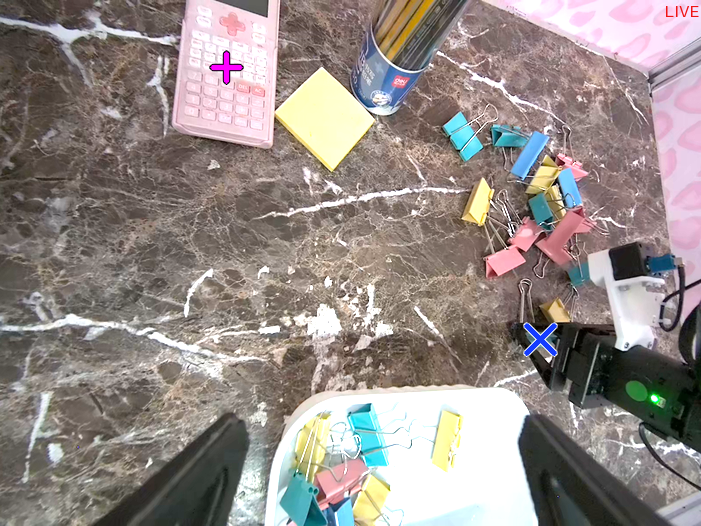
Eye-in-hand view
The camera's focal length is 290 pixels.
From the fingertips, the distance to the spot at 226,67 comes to 31 centimetres.
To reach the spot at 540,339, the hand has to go right.
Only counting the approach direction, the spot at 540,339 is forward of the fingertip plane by 21 centimetres.
